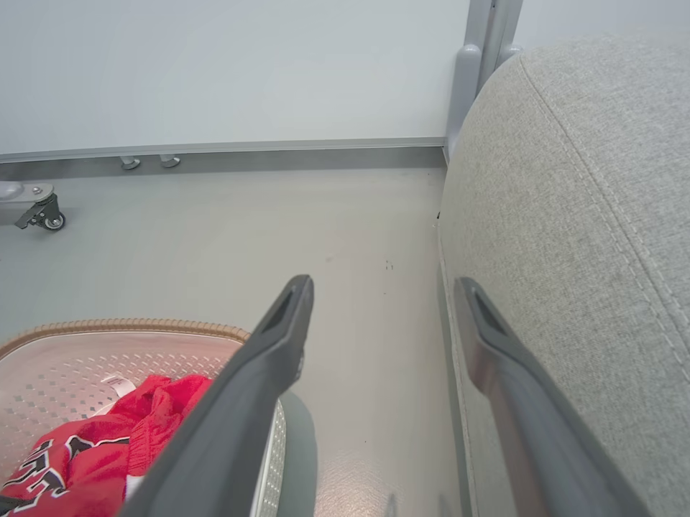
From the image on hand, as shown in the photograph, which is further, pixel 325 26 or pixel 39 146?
pixel 39 146

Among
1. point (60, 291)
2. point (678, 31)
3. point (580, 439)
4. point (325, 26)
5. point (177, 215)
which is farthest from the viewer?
point (177, 215)

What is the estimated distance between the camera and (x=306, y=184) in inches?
26.69

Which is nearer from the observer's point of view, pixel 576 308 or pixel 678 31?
pixel 576 308

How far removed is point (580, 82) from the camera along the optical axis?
0.703 feet

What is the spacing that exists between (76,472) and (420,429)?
319mm

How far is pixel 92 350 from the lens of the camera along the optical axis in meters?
0.359

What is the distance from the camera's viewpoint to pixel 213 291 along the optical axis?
534 millimetres

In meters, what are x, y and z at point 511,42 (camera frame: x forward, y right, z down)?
(0.495, 0.245, -0.320)

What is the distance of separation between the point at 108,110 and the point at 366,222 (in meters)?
0.479

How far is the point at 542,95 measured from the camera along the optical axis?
229mm

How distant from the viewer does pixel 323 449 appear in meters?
0.382

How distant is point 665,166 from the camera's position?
5.97 inches

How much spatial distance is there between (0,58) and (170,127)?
257mm

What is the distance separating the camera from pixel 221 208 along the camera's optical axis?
651 mm

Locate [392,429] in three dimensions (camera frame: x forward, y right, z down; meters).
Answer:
(0.387, 0.054, 0.190)

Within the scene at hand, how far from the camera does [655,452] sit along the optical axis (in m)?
0.108

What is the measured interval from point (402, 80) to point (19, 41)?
0.581 metres

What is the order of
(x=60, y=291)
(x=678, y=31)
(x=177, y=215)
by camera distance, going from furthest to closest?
(x=177, y=215), (x=60, y=291), (x=678, y=31)

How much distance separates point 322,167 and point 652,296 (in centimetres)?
63.3

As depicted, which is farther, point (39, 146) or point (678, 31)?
point (39, 146)

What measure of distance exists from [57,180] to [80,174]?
0.144 ft

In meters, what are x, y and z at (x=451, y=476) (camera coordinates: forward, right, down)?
(0.352, 0.109, 0.224)
